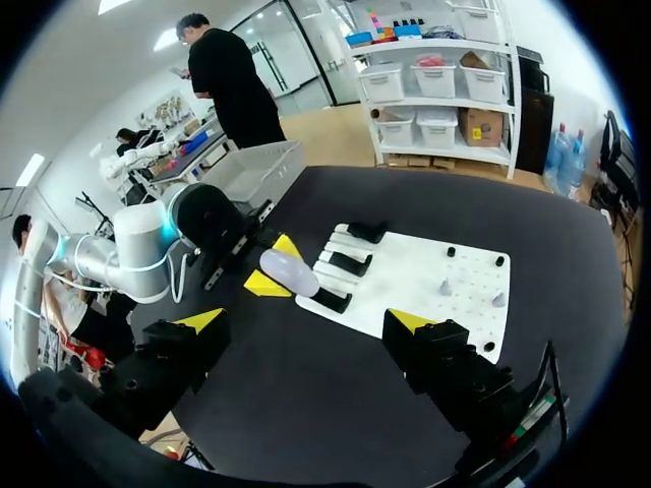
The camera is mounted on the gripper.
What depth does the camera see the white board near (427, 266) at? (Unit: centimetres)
Looks like 26.6 centimetres.
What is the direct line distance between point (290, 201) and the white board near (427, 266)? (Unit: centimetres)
approx 33.6 centimetres
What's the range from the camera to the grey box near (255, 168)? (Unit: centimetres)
It's roughly 69.2 centimetres from the lens.
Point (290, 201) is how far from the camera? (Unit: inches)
Somewhere near 19.5 inches.
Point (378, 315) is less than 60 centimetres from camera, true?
yep
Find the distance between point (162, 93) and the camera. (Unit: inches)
About 104.5 inches from the camera.
